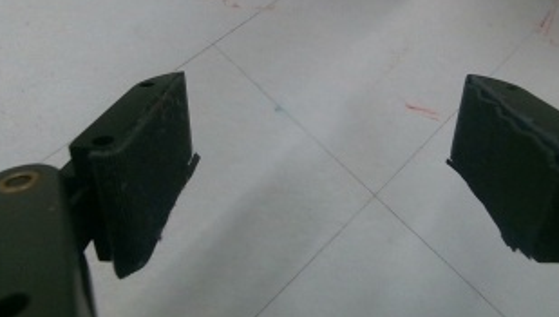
- Is the surface at (140,229) less than 20cm from the camera? Reply YES or NO.
- YES
- Not the pixel distance, the real one: how far is the surface at (152,113) from the surface at (35,104)?
- 9.8cm
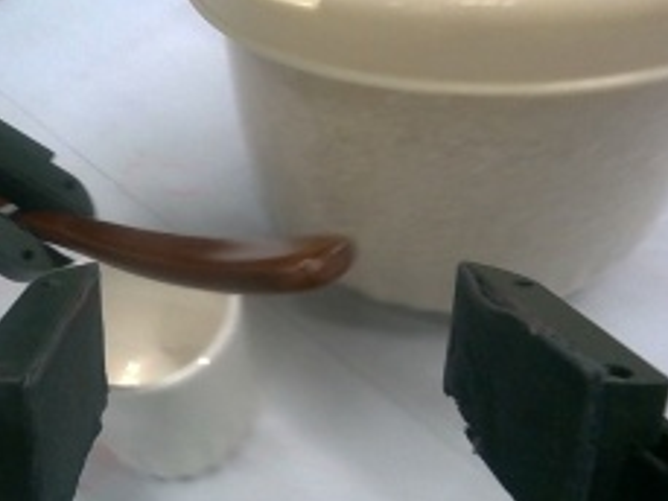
- Is the surface at (132,429) less than 8cm from the camera? Reply YES or NO.
- NO
- Not the pixel distance, the real one: how far is the surface at (132,429) from the surface at (176,18)?
- 34.2cm
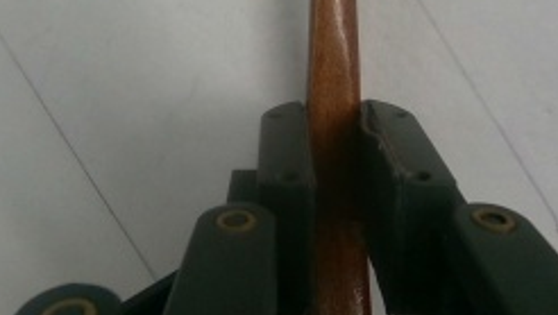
- Is the brown handle located at (336,128) less than 6cm from the camera? Reply YES or NO.
- NO
- Not the pixel distance, the real one: how far is the surface at (162,100) from the brown handle located at (336,128)?
- 5.1cm
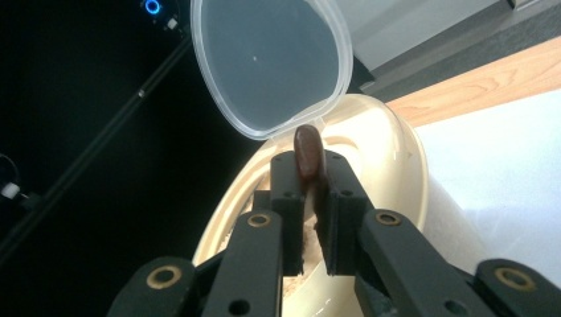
- Is the spoon located at (308,153) less than 4cm from the camera? Reply YES or NO.
- NO
- Not the pixel distance, the real one: how far is the spoon located at (308,153) from the surface at (390,152)?
- 6.8cm
